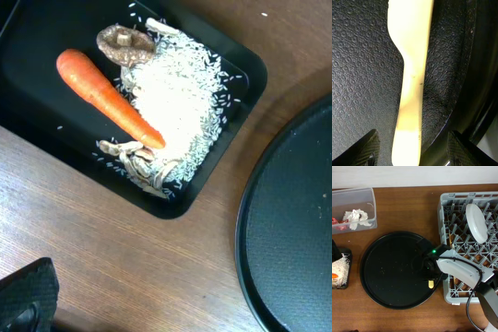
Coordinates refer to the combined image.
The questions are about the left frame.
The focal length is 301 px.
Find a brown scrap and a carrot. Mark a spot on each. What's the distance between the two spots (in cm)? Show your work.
Brown scrap: at (123, 42), depth ~ 29.4 cm
Carrot: at (107, 97), depth ~ 29.7 cm
Difference in the image plane ~ 5.7 cm
Depth difference = 29.7 - 29.4 = 0.3 cm
Straight-line distance = sqrt(difference in the image plane**2 + depth difference**2) = sqrt(5.7**2 + 0.3**2) = 5.7 cm
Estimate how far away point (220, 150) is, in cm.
31.9
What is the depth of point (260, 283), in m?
0.358
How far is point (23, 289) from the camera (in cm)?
7.7
